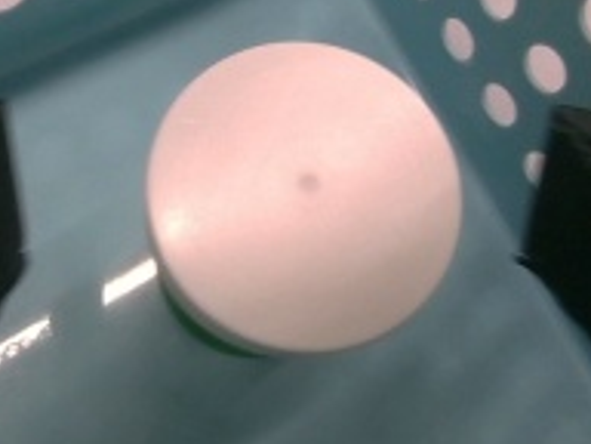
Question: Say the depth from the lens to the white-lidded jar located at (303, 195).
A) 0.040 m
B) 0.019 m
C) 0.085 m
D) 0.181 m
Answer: C

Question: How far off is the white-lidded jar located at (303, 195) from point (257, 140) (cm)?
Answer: 0.9 cm

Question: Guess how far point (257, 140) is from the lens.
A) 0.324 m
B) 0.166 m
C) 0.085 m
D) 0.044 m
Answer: C

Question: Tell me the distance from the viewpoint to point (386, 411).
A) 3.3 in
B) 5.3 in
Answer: B

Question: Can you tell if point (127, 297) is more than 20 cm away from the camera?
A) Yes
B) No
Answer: B

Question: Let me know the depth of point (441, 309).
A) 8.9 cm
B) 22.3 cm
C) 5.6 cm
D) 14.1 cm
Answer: D

